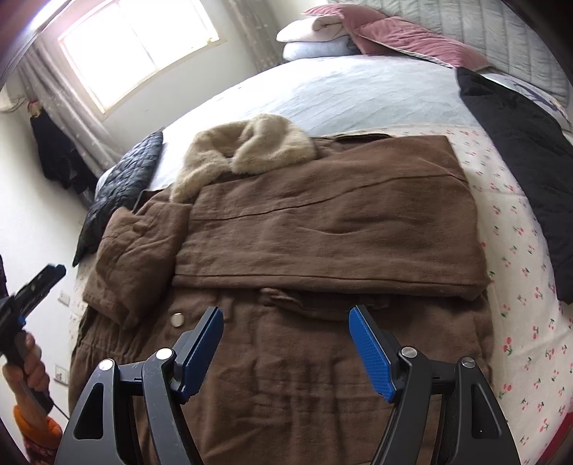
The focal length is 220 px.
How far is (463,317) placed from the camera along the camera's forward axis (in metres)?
0.116

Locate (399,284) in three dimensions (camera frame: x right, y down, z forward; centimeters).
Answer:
(8.3, 2.7, 14.5)

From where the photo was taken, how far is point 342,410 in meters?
0.114

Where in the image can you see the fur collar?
[247, 147]

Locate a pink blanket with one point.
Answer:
[401,36]

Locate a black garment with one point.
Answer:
(519,150)

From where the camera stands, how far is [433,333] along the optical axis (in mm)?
121

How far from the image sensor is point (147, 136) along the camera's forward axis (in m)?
0.668

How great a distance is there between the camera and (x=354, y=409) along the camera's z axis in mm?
111

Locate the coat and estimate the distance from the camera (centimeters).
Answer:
[322,222], 21.5 centimeters

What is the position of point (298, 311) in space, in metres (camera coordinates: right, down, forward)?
(0.010, 0.049, 0.167)

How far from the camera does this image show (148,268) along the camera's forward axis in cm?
23.0

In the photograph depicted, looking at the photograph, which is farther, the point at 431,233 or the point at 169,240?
the point at 169,240

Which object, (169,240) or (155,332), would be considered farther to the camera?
(169,240)

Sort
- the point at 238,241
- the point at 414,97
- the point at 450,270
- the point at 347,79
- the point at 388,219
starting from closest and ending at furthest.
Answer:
1. the point at 450,270
2. the point at 388,219
3. the point at 238,241
4. the point at 414,97
5. the point at 347,79

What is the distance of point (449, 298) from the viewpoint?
13.1 cm

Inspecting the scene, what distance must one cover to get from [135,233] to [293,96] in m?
0.567

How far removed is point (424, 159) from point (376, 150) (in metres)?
0.059

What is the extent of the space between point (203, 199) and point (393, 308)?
10.52 inches

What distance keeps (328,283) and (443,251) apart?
9.9 cm

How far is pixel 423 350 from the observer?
118 mm
